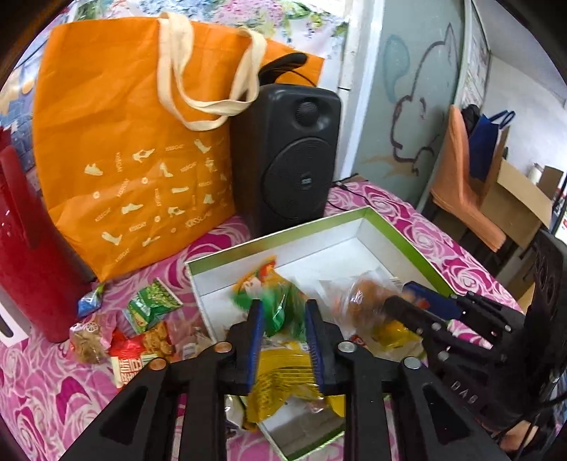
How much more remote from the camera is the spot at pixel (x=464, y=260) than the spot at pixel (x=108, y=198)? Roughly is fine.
186 millimeters
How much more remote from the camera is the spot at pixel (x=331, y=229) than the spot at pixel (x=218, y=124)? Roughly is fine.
80 millimeters
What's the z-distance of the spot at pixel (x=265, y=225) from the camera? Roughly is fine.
287 millimeters
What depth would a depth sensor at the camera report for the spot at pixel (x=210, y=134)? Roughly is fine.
246 millimeters
